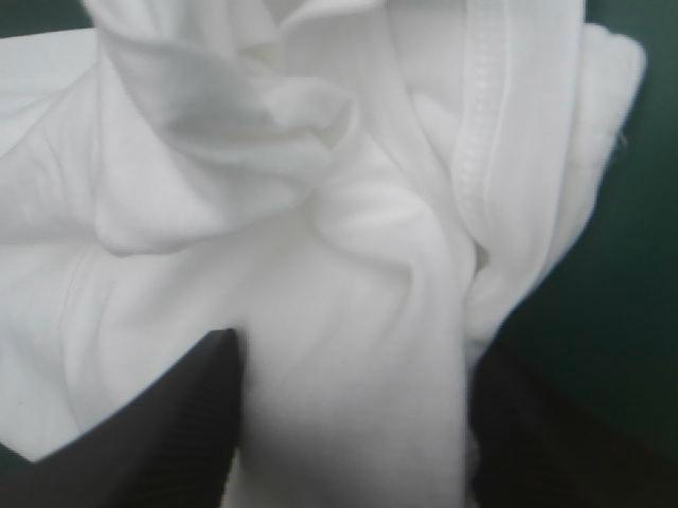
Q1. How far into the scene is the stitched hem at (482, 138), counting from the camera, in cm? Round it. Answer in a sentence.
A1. The z-distance from the camera to the stitched hem at (482, 138) is 11 centimetres.

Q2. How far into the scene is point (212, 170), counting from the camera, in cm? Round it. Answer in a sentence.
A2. The z-distance from the camera to point (212, 170) is 11 centimetres.

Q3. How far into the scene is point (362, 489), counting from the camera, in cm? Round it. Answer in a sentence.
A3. The z-distance from the camera to point (362, 489) is 11 centimetres.

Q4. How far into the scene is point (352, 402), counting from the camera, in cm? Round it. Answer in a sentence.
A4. The z-distance from the camera to point (352, 402) is 11 centimetres.

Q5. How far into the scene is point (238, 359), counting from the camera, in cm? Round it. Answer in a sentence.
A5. The z-distance from the camera to point (238, 359) is 12 centimetres.

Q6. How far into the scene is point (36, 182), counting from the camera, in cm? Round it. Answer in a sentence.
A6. The z-distance from the camera to point (36, 182) is 15 centimetres.

